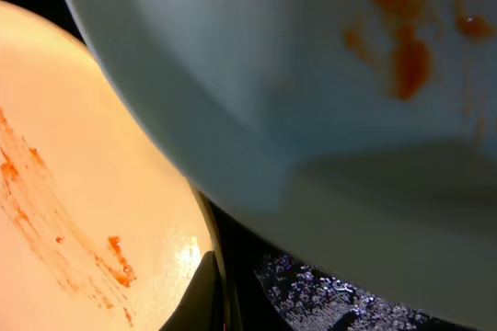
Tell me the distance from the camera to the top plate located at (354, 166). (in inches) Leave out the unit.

2.9

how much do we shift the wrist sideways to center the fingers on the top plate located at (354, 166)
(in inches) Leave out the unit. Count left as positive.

-1.4

